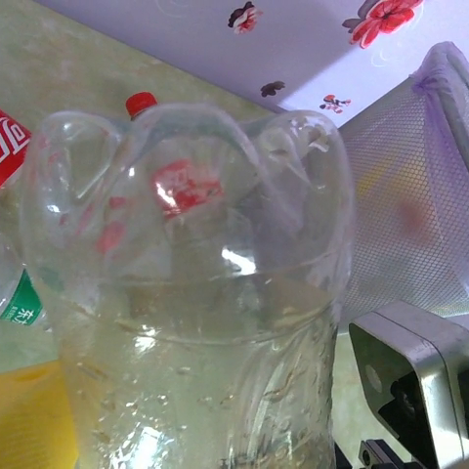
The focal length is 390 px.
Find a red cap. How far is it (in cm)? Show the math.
Location: (144, 100)
Edge pixels: (127, 109), (153, 94)
Size in pixels = sqrt((153 - 127)^2 + (109 - 94)^2) = 30 px
Real size ≈ 2.9 cm
Distance from the camera = focal length * real size / size in pixels = 390 * 2.9 / 30 = 37.7 cm
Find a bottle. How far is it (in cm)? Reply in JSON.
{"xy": [3, 293], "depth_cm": 23.2}
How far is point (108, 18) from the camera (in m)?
0.431
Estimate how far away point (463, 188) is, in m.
0.269
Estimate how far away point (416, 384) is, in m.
0.110
